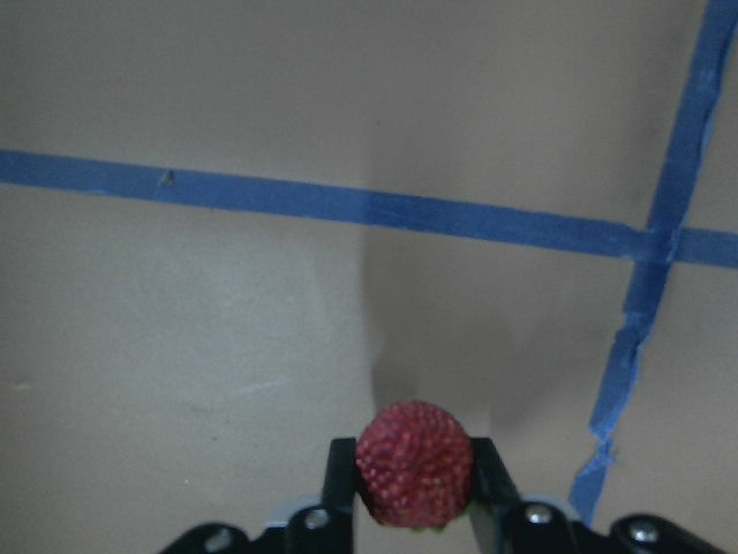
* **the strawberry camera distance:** 0.14 m
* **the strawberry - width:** 0.03 m
